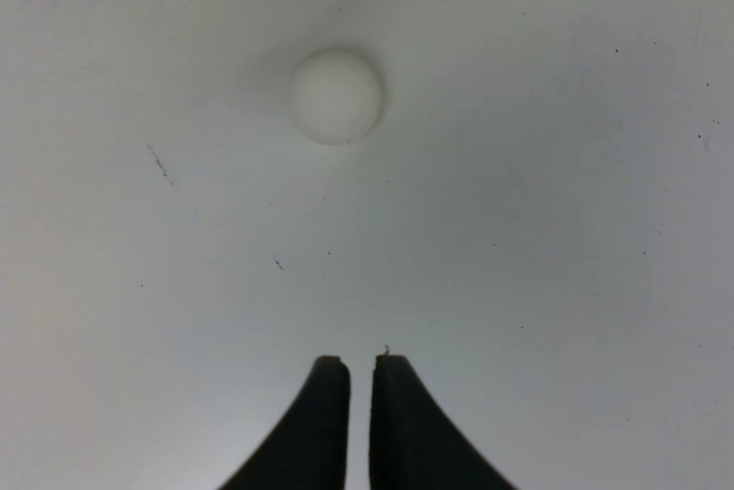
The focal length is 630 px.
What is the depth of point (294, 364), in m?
0.277
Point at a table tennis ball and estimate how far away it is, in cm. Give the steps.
Location: (336, 87)
Opposite edges: (336, 49), (336, 144)
Size in pixels = 144 - 49 = 95 px
True size: about 4.5 cm
Distance = focal length * true size / size in pixels = 630 * 4.5 / 95 = 29.8 cm
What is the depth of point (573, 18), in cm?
30.1
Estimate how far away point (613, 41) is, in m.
0.300
